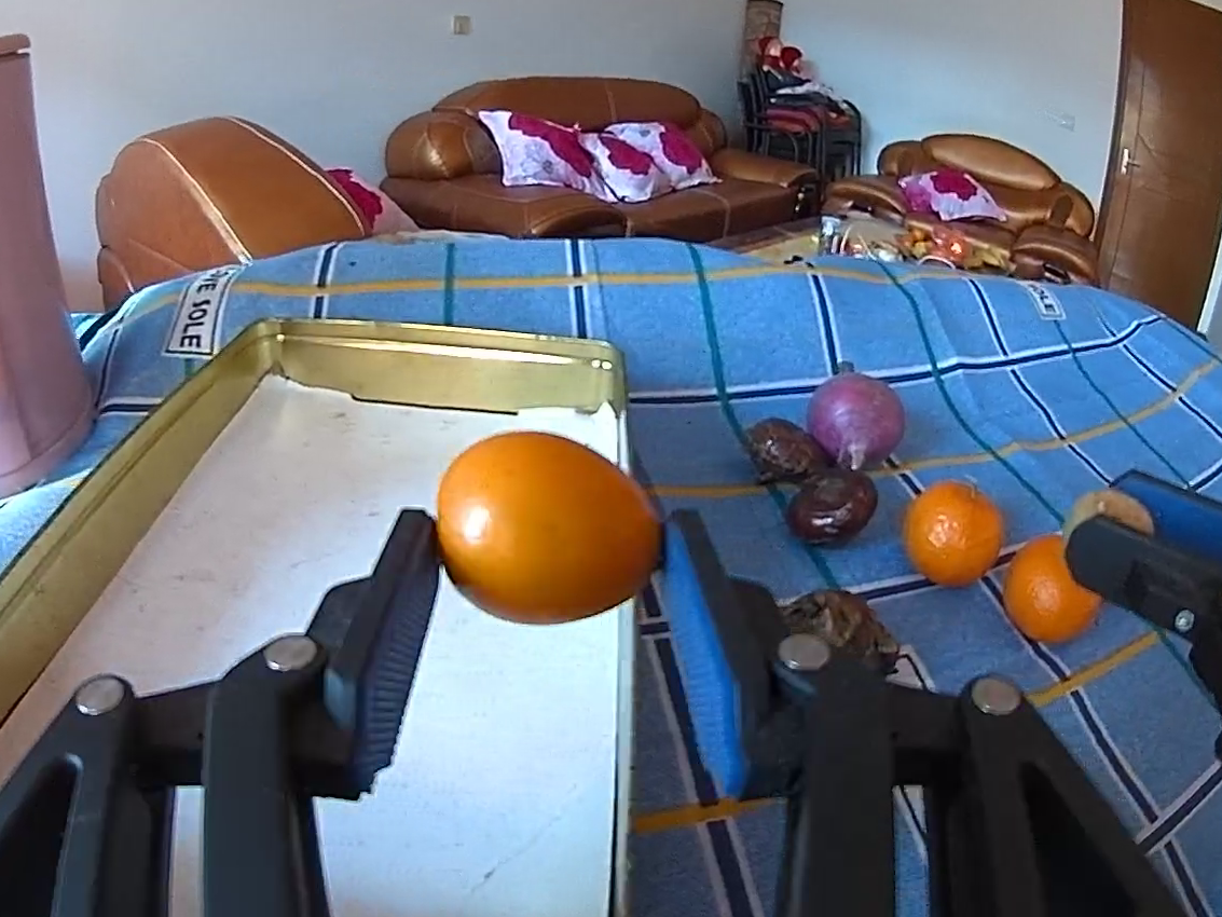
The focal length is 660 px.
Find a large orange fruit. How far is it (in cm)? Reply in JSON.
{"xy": [546, 532], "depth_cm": 10.3}
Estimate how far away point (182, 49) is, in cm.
188.1
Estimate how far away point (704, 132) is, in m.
3.42
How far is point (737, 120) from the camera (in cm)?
413.1
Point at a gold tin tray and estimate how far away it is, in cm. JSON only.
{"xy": [13, 634], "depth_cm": 14.8}
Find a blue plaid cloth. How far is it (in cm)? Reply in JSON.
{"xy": [1038, 396], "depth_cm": 36.5}
